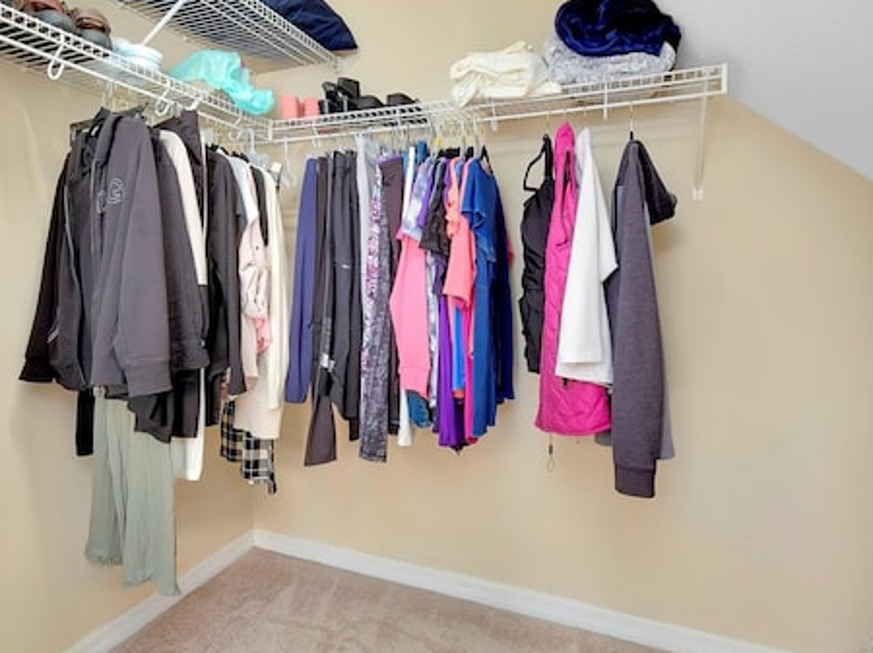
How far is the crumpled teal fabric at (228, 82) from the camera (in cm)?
206.1
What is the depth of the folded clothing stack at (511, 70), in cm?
187.5
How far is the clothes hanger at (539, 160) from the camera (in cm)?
186.0
